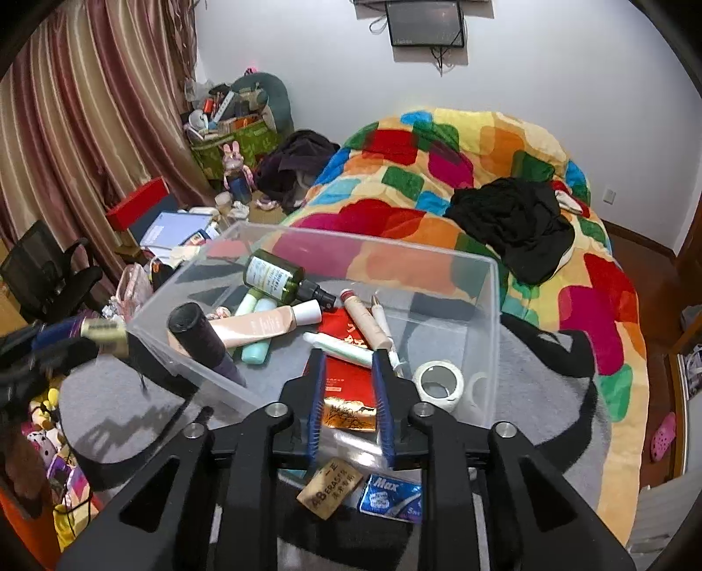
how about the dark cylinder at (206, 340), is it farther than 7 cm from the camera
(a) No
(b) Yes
(b) Yes
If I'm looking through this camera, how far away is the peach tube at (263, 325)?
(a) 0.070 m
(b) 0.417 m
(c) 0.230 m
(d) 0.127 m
(c) 0.230 m
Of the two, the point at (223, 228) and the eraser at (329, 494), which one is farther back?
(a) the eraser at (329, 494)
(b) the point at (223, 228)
(b) the point at (223, 228)
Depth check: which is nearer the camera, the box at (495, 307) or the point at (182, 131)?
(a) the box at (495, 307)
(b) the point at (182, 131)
(a) the box at (495, 307)
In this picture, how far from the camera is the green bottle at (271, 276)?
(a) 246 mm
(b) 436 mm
(a) 246 mm
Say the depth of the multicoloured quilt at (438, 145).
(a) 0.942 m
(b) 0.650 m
(b) 0.650 m
